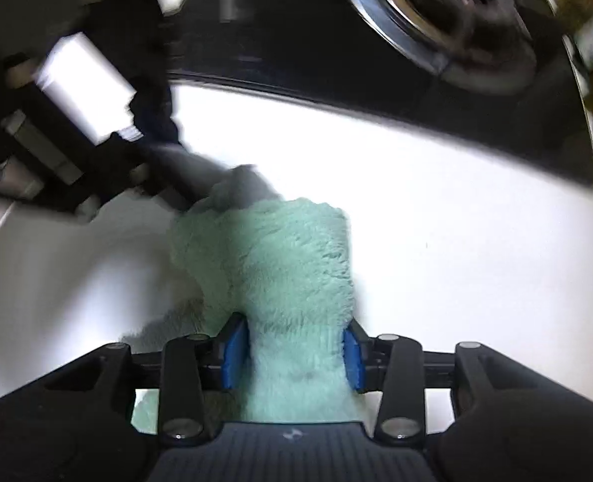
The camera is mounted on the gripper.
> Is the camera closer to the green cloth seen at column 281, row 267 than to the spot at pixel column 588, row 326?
Yes
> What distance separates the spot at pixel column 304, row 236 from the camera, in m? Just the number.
0.125
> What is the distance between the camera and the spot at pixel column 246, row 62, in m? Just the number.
0.213
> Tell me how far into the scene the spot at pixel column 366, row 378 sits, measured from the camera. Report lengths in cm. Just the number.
9.4
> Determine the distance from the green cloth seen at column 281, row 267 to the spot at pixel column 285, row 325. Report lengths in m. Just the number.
0.019
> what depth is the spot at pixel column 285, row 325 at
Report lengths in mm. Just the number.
115
